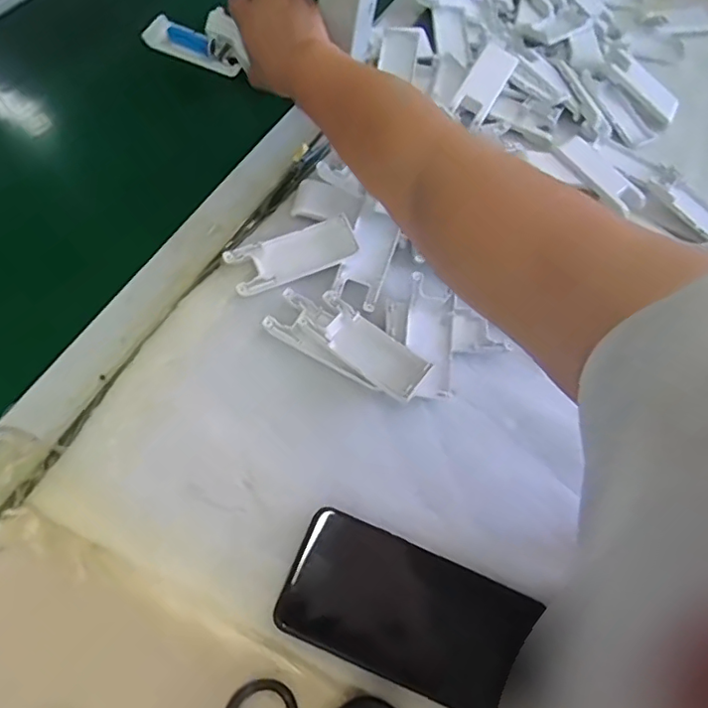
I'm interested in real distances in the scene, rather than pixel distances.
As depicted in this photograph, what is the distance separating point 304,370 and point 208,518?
0.403 feet

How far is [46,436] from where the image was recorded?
1.227 ft

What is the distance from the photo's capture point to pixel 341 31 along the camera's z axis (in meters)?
0.488

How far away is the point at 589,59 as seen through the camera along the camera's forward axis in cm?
62.3

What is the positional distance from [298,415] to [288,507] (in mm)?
65

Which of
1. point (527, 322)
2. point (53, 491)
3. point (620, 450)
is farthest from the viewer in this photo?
point (53, 491)

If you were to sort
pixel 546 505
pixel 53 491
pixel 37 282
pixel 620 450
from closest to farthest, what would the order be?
pixel 620 450, pixel 53 491, pixel 546 505, pixel 37 282

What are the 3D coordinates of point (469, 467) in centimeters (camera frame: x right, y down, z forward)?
(8.5, 8.3, 40.8)

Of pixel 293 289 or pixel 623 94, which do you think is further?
pixel 623 94

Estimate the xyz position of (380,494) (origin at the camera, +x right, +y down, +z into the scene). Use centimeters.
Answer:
(1.9, 9.7, 38.5)

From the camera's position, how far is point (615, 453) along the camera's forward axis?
0.243 m

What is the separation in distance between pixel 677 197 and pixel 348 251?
342 millimetres

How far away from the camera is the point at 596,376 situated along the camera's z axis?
238 millimetres

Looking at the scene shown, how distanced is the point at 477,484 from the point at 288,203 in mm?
281

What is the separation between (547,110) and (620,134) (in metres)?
0.093

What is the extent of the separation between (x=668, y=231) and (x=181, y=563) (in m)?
0.532

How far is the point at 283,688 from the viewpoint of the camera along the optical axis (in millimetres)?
328

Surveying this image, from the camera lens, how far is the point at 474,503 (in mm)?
394

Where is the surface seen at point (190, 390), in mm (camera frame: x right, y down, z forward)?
(-116, 26, 393)

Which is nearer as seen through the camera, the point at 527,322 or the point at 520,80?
the point at 527,322

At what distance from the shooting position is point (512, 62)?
0.566 m

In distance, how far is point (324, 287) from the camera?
443 mm

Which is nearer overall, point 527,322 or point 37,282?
point 527,322
